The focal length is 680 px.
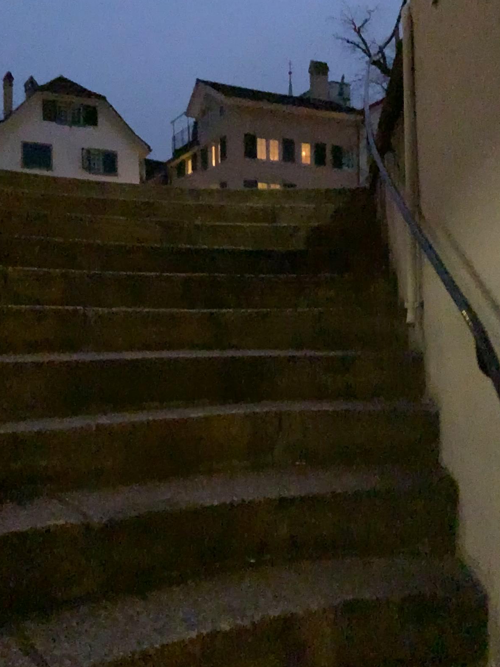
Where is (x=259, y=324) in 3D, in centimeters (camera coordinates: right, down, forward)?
(4, -3, 278)

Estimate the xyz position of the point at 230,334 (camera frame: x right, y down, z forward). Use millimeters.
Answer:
(-75, 5, 2677)

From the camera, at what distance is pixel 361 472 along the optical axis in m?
1.99

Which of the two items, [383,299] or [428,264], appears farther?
[383,299]

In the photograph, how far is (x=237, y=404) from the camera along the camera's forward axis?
223cm

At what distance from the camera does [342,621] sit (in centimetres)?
153

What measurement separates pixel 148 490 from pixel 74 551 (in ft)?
0.87

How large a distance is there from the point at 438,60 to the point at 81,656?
1781 mm

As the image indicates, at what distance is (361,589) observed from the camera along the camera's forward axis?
61.9 inches

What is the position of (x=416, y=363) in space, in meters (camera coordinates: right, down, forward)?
(0.61, 0.11, 2.53)

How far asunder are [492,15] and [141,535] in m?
1.41

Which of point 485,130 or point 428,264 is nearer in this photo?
point 485,130

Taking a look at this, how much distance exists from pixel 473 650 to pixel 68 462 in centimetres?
111

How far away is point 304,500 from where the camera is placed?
1.87 metres

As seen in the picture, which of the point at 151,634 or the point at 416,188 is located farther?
the point at 416,188

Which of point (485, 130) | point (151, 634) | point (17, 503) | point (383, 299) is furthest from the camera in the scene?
point (383, 299)

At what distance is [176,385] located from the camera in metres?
2.33

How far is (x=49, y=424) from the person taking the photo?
6.36ft

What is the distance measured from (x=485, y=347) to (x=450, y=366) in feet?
2.27

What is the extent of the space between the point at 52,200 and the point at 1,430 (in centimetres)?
200

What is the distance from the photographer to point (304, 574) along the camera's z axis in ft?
5.38

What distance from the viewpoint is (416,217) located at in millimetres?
2356

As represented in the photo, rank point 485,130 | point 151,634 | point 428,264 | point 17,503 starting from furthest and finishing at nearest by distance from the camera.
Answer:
1. point 428,264
2. point 17,503
3. point 485,130
4. point 151,634
